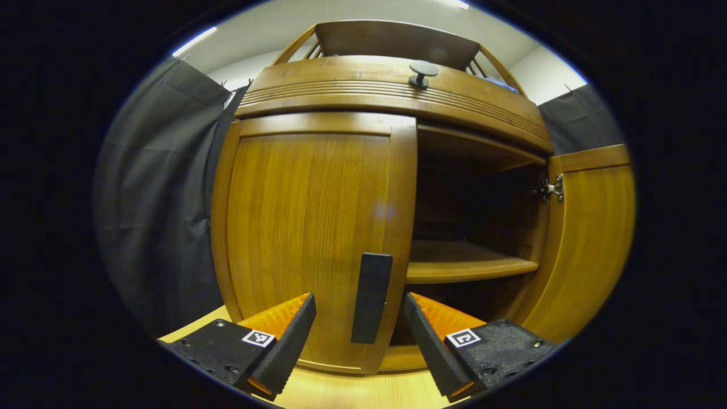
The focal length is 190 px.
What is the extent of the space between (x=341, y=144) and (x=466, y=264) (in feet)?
0.96

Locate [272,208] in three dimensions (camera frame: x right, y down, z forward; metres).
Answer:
(-0.110, 0.001, 0.203)

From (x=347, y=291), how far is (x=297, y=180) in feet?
0.54

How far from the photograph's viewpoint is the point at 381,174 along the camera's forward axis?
0.657 feet

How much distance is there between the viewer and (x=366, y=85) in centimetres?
20.0

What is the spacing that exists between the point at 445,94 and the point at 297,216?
0.915ft

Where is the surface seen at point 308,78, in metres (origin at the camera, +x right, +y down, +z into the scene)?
(-0.085, -0.228, 0.205)

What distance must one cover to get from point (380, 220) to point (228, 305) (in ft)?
1.00

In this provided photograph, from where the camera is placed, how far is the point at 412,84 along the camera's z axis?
19.8 cm

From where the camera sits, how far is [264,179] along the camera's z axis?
204mm

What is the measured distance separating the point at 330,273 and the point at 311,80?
0.31 metres

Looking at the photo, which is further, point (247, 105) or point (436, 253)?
point (436, 253)

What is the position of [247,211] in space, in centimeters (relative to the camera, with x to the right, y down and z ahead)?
(-15.1, 0.6, 20.4)

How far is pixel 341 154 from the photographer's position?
202 millimetres

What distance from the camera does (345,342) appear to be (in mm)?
204

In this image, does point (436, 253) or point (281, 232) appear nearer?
point (281, 232)

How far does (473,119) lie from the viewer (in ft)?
0.62

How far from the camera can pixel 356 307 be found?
16.3 centimetres

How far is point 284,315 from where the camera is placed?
0.319 feet
